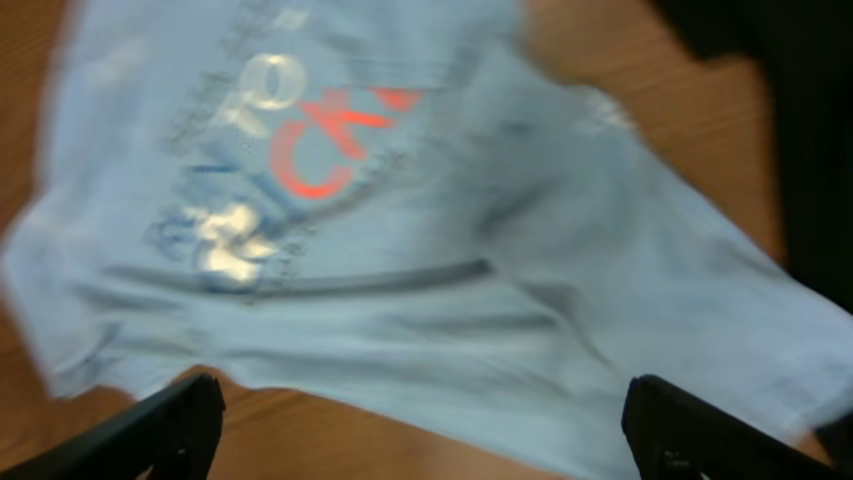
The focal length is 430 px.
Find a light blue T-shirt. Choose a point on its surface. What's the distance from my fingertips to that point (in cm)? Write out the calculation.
Where the fingertips would meet: at (421, 397), depth ≈ 9.5 cm
Light blue T-shirt: at (363, 220), depth ≈ 33.8 cm
Ahead = object depth - fingertip depth = 33.8 - 9.5 = 24.3 cm
Right of the fingertips ≈ -4.6 cm
Down from the fingertips ≈ -4.8 cm
Distance = √(ahead² + right² + down²) = √(24.3² + (-4.6)² + (-4.8)²) = 25.2 cm
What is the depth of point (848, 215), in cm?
28.4
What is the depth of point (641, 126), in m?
0.290
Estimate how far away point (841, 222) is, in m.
0.286
